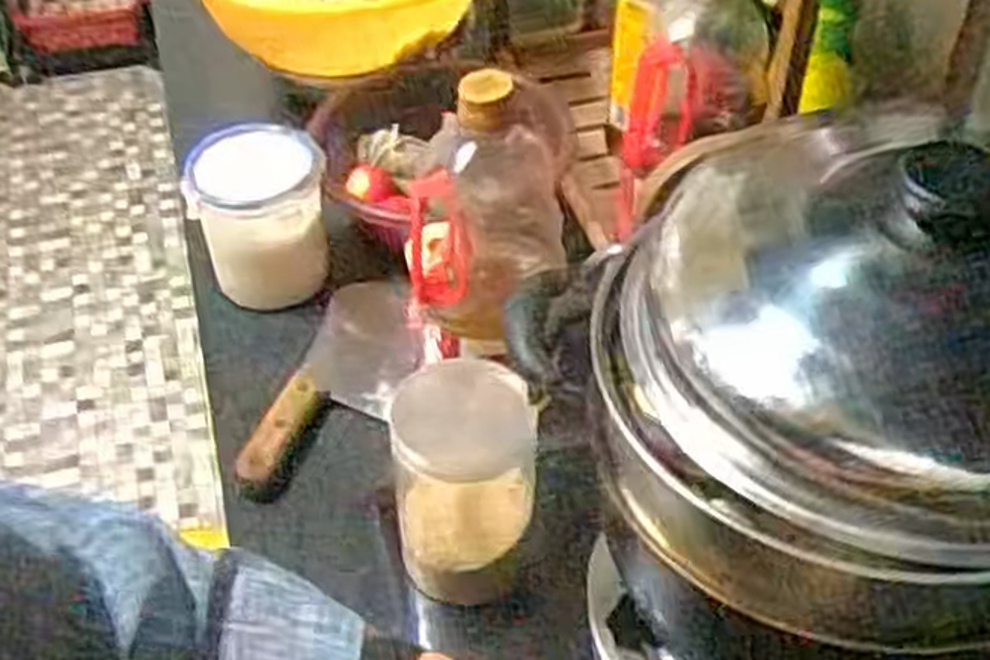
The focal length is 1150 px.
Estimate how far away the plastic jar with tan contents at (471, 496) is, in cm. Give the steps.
Opposite edges: (462, 356), (462, 605)
Physical size ≈ 14.8 cm
Size in pixels = 605 − 356 = 249 px
Depth = focal length × physical size ÷ size in pixels = 1150 × 14.8 ÷ 249 = 68.4 cm
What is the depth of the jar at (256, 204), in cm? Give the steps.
Opposite edges: (255, 122), (255, 311)
Physical size ≈ 14.8 cm
Size in pixels = 311 − 122 = 189 px
Depth = focal length × physical size ÷ size in pixels = 1150 × 14.8 ÷ 189 = 90.1 cm
